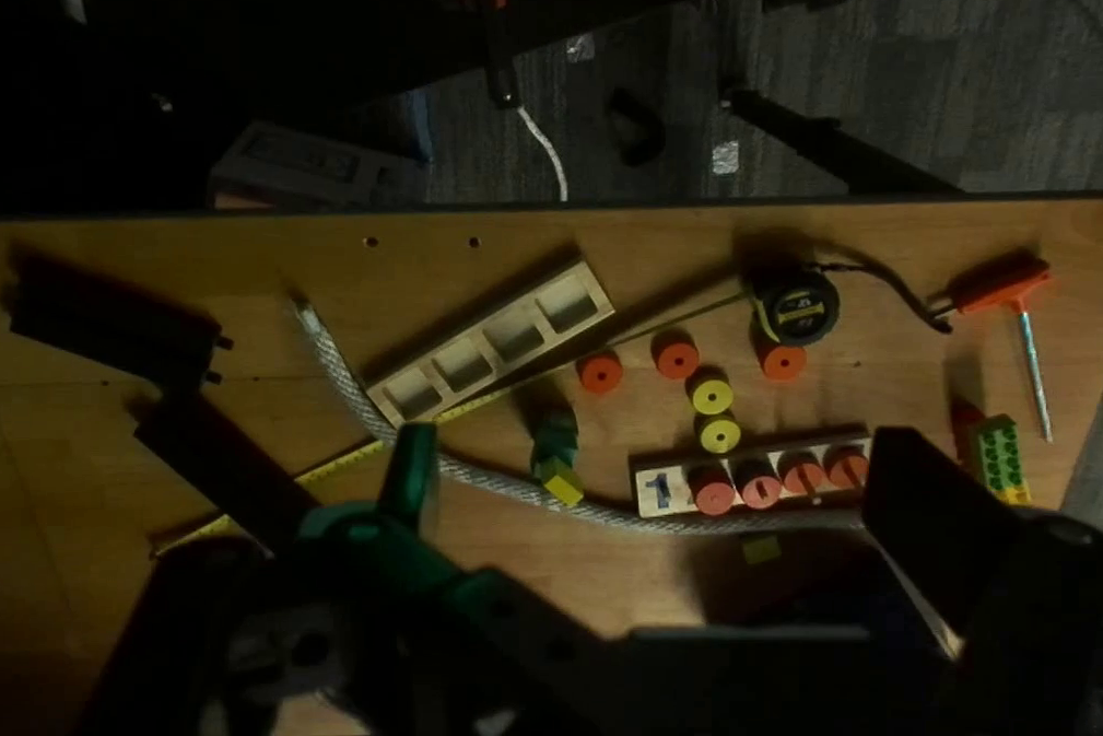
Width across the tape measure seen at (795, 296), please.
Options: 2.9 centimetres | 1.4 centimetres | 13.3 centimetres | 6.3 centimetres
6.3 centimetres
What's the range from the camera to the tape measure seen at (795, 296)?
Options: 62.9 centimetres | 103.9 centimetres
62.9 centimetres
